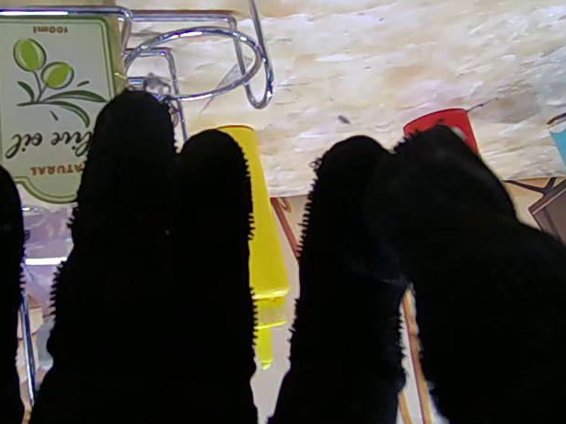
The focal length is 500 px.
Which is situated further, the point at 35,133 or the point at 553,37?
the point at 553,37

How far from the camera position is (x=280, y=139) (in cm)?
39.3

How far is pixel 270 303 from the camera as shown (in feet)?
1.031

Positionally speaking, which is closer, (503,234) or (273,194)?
(503,234)

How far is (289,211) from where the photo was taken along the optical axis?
60.3cm

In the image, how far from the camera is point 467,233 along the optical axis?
0.236 feet

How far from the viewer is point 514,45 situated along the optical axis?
1.038 ft

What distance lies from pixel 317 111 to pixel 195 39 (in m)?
0.143

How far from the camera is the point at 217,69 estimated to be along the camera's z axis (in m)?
0.258

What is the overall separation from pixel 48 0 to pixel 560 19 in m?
0.272

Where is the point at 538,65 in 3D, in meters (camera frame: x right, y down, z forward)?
(0.166, -0.097, 0.357)

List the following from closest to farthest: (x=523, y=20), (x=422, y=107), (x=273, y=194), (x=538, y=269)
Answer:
(x=538, y=269), (x=523, y=20), (x=422, y=107), (x=273, y=194)

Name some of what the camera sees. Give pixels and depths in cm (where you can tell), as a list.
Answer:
- wire rack (189,58)
- olive oil bottle (42,79): 12.6 cm

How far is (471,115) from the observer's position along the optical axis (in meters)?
0.438

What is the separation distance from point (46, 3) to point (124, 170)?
0.080 meters

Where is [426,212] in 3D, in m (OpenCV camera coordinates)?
(0.020, 0.000, 0.076)

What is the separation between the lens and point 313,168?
508 mm

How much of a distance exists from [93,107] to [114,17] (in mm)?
31
